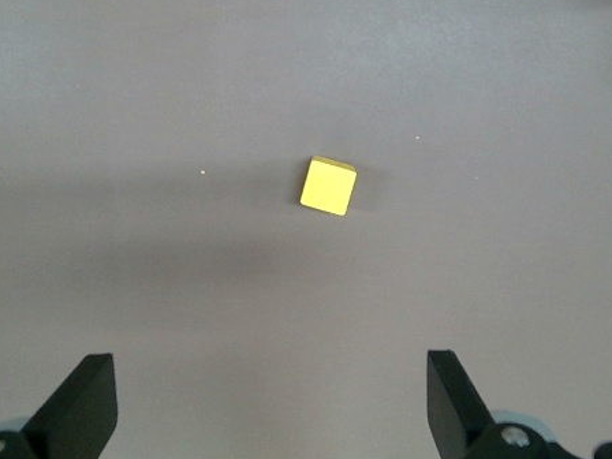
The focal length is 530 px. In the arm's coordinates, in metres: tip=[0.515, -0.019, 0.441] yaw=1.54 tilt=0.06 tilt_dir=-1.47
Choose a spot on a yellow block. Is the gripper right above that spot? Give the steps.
Yellow block: pixel (327, 186)
Spot straight below the gripper: (315, 178)
Error right in the image ≈ 0.012 m
Error up in the image ≈ -0.008 m
Image right, in the arm's axes = (cos(yaw), sin(yaw)) = (cos(1.54), sin(1.54)) = (0.031, 1.000)
Image up, in the arm's axes = (-sin(yaw), cos(yaw)) = (-1.000, 0.031)
Move = error right * image right + error up * image up = 0.012 * (0.031, 1.000) + (-0.008) * (-1.000, 0.031) = (0.008, 0.012) m
Goal = tip + move = (0.515, -0.019) + (0.008, 0.012) = (0.523, -0.007) m
Length of the move = sqrt(0.008^2 + 0.012^2) = 0.014 m
Lined up (within 0.02 m)? 0.014 < 0.02, so yes
